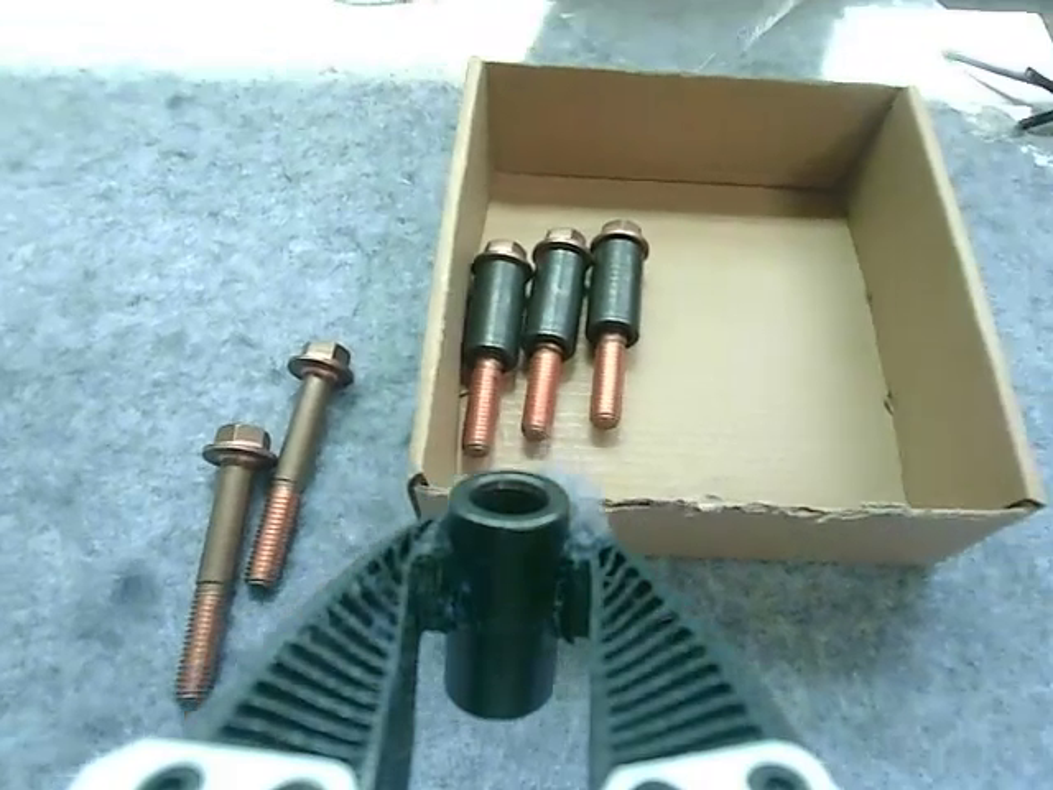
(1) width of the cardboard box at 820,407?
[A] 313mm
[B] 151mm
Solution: [B] 151mm
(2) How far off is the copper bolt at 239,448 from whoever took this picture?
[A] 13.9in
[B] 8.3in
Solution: [B] 8.3in
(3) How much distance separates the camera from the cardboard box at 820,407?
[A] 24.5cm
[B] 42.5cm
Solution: [A] 24.5cm
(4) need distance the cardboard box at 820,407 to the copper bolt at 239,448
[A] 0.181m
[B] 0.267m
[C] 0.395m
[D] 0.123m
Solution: [A] 0.181m
